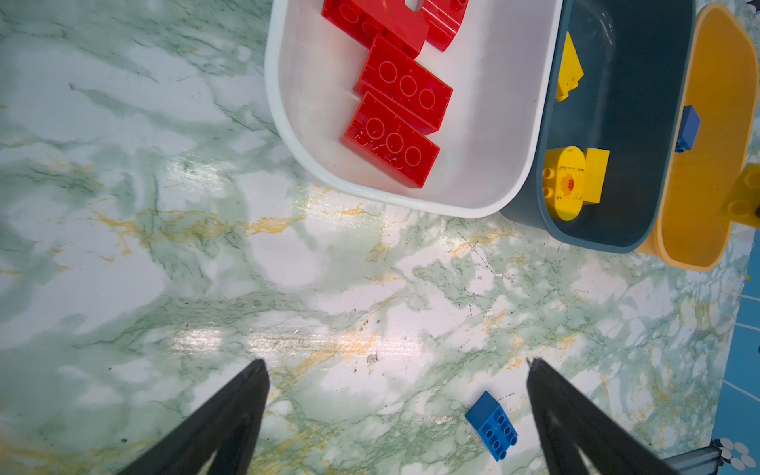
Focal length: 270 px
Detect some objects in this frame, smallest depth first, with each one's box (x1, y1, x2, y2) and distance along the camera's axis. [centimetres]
1. red toy brick: [340, 93, 440, 188], 17.9 cm
2. red toy brick: [354, 36, 453, 135], 18.6 cm
3. white plastic bin: [265, 0, 562, 218], 21.4 cm
4. yellow toy brick: [556, 32, 584, 102], 23.0 cm
5. yellow toy brick: [543, 146, 586, 221], 23.8 cm
6. blue toy brick: [466, 391, 518, 461], 25.1 cm
7. yellow toy brick: [583, 148, 610, 204], 25.4 cm
8. dark blue plastic bin: [501, 0, 695, 253], 27.4 cm
9. blue toy brick: [675, 106, 701, 153], 31.5 cm

